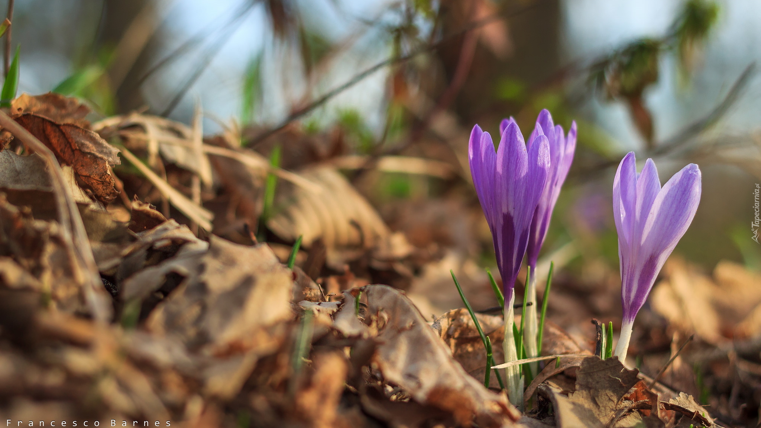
Whats the length of the purple crocus flower located at (509,213)

approx. 98 mm

distance camera the slender brown stick located at (670,362)

approx. 202 mm

